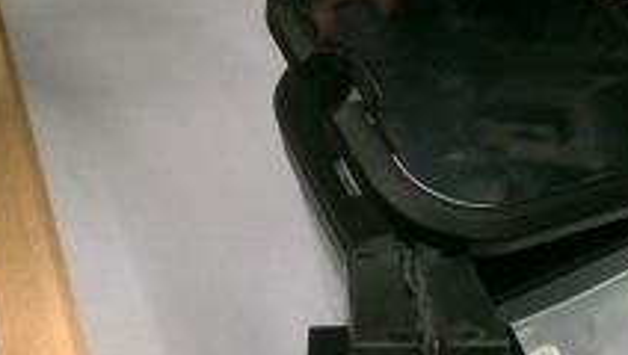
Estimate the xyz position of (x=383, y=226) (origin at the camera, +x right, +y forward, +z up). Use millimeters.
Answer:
(11, 100, -8)

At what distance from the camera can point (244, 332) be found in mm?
197

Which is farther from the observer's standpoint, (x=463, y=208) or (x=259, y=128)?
(x=259, y=128)

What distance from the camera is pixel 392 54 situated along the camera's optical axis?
133 millimetres

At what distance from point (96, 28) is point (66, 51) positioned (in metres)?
0.017

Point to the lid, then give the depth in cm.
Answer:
(508, 69), 12.8 cm

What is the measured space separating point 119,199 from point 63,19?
105 mm

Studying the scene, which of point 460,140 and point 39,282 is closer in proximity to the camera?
point 460,140

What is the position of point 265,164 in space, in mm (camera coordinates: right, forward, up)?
(-17, 235, 4)

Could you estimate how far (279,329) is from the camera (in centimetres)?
19.6

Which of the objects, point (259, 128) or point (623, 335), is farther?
point (259, 128)

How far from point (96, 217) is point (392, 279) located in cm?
16.6

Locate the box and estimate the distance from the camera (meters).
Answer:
[579,297], 0.126 meters

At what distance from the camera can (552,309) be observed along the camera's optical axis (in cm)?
12.4

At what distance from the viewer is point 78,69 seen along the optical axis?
0.898 feet

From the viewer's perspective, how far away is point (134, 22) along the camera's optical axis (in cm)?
28.8

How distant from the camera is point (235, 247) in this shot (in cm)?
21.6

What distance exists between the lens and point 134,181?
0.236 metres

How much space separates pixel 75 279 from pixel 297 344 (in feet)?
0.259
